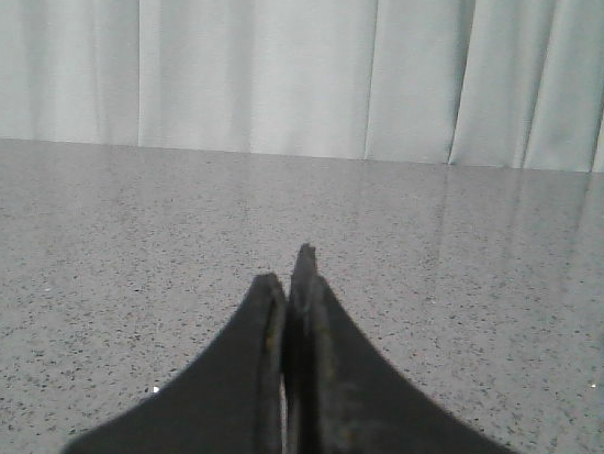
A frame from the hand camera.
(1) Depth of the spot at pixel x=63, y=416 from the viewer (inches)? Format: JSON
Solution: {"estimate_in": 9.9}
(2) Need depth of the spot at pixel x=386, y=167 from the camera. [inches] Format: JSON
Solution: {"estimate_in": 28.4}
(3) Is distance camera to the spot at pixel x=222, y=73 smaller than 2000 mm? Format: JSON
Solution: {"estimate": true}
